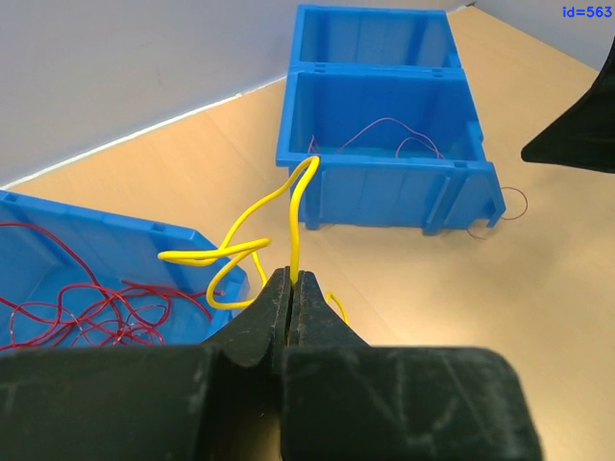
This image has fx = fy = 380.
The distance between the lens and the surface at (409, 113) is 0.460 m.
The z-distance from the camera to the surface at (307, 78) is 0.428 m.
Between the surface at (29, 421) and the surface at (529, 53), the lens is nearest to the surface at (29, 421).
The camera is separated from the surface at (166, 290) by 0.384 m.
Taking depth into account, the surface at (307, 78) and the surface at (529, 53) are 0.477 m apart.
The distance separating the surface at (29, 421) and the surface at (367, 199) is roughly 0.378 m.
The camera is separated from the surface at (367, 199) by 0.396 m.
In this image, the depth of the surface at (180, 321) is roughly 0.370 m.
